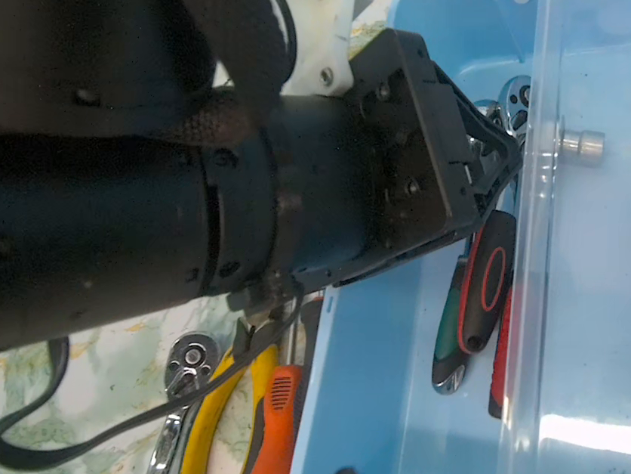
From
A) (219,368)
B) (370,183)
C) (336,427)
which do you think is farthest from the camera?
(219,368)

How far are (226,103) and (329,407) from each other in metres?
0.147

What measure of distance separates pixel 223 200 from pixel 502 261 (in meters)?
0.149

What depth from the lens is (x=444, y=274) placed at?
0.283 meters

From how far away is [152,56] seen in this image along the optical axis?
0.102 m

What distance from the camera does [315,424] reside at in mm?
224

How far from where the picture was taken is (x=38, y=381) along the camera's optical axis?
0.463 metres

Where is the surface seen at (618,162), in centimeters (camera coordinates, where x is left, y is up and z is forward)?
(-16.0, 3.7, 23.7)

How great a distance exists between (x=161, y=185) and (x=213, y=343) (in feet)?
0.779

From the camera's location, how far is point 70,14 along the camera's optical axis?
0.094m

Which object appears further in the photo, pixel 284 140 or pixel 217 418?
pixel 217 418

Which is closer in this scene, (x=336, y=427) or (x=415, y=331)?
(x=336, y=427)

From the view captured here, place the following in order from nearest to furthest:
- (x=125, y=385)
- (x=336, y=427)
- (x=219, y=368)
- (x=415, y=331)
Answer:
(x=336, y=427) → (x=415, y=331) → (x=219, y=368) → (x=125, y=385)

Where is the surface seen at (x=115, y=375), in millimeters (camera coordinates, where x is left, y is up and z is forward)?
(122, -86, 418)

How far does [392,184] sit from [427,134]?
2.2 centimetres

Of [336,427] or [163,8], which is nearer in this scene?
[163,8]

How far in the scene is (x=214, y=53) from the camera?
0.351 feet

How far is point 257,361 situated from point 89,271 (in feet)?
0.678

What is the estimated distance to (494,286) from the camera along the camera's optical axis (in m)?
0.237

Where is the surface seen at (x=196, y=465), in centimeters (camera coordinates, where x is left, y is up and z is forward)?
(5.9, -12.1, 33.7)

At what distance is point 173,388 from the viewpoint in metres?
0.355

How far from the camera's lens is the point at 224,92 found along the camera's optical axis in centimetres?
12.1
